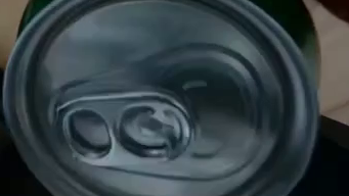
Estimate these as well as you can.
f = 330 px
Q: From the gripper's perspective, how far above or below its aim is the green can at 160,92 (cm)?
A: Up 3 cm.
